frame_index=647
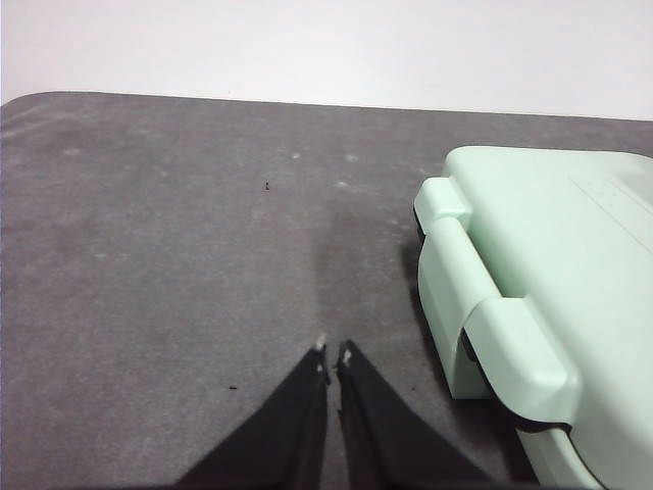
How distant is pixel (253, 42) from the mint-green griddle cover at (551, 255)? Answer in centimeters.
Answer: 54.3 cm
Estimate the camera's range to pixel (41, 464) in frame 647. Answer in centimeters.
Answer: 20.8 cm
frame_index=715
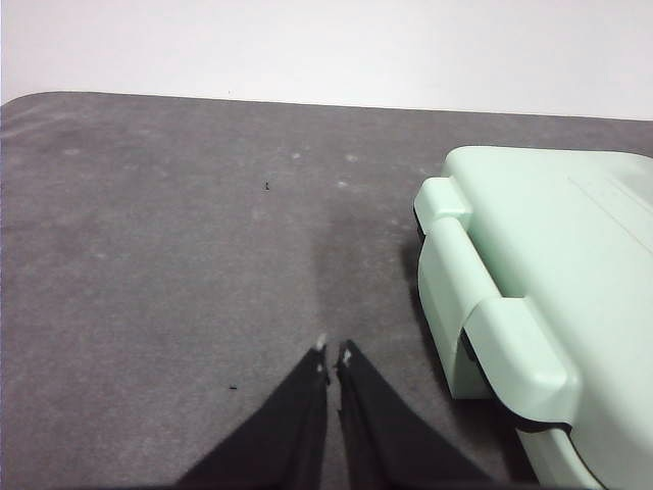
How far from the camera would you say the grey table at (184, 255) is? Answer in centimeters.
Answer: 34.8 cm
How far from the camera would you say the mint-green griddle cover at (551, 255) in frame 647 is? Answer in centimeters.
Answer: 22.1 cm
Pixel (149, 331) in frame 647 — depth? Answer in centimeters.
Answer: 28.2 cm
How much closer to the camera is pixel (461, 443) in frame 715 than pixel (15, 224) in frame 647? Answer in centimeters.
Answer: 13.4 cm
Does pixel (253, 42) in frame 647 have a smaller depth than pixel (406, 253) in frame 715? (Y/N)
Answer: N
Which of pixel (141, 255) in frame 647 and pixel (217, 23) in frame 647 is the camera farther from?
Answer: pixel (217, 23) in frame 647
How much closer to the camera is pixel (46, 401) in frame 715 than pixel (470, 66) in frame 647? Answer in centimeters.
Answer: 43.8 cm
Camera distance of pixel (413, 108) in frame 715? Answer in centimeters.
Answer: 70.4 cm
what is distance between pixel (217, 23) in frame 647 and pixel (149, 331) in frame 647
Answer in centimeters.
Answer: 48.4 cm
